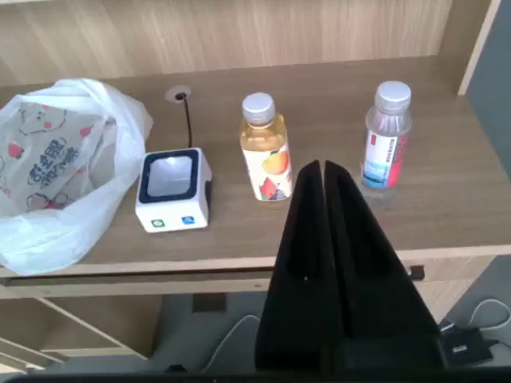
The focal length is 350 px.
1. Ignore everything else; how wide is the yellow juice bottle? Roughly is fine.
6 cm
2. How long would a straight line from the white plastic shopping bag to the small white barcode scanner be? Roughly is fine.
27 cm
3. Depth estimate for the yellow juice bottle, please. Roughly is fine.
44 cm
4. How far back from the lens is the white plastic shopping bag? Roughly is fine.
59 cm
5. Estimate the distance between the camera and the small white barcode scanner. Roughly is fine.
50 cm
